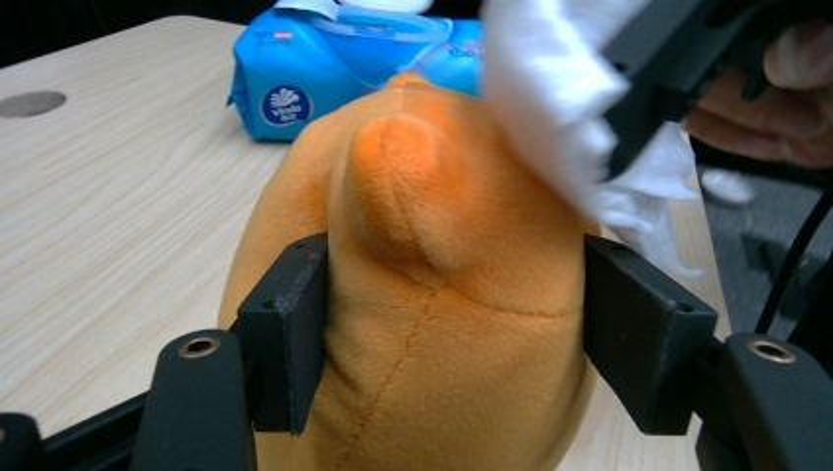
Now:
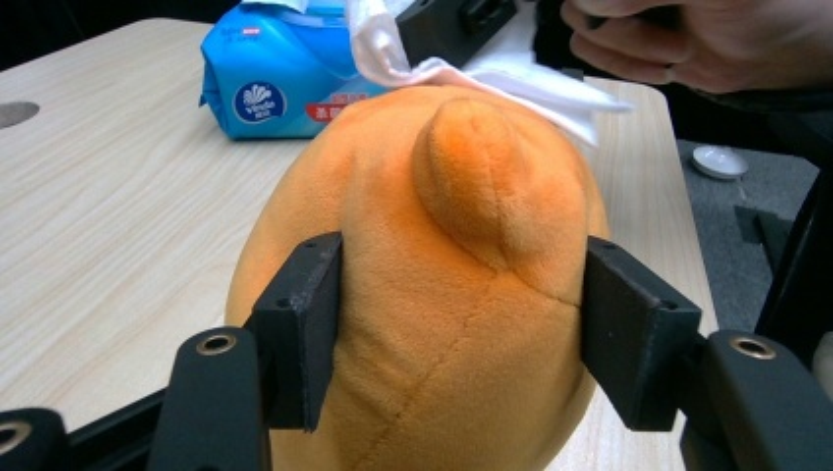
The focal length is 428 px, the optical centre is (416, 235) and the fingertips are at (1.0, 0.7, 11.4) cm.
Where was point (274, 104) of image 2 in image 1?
[300, 109]
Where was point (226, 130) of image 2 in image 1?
[251, 131]
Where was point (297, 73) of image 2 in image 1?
[326, 79]
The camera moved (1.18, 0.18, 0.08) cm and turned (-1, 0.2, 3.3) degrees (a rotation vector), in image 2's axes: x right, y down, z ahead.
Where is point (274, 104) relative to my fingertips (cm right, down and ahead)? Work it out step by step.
Match in image 1: (300, 109)
Lens distortion: small, but there's too little parallax to triangulate reliably
Depth by eye ≈ 29.4 cm
Right of the camera = (x − centre x) × depth / focal length = (274 − 416) × 29.4 / 428 = -9.8 cm
Down from the camera = (y − centre y) × depth / focal length = (104 − 235) × 29.4 / 428 = -9.0 cm
From the fingertips = (right, down, depth) − fingertips = (-9.8, -9.0, 29.4) − (1.0, 0.7, 11.4) = (-10.8, -9.7, 18.0) cm
If I closed now, would that point be between the fingertips? no
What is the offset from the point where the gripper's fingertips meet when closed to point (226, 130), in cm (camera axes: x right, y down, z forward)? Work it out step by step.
Match in image 1: (251, 131)
Lens distortion: small
Without the rotation = (251, 131) rotated by (1, -0.2, -3.3) degrees = (243, 133)
Shift in x = 243 − 226 = 17 px
Pixels from centre = 243 − 416 = -173 px
Depth = (focal length × move right − pixels from centre × move ahead) / shift = (428 × 1.18 − (-173) × 0.08) / 17 = (505.04 − (-13.84)) / 17 = 518.88 / 17 = 30.5 cm
Right of the camera = (x − centre x) × depth / focal length = (226 − 416) × 30.5 / 428 = -13.5 cm
Down from the camera = (y − centre y) × depth / focal length = (130 − 235) × 30.5 / 428 = -7.5 cm
From the fingertips = (right, down, depth) − fingertips = (-13.5, -7.5, 30.5) − (1.0, 0.7, 11.4) = (-14.5, -8.2, 19.1) cm
If I closed now, would that point be between the fingertips? no
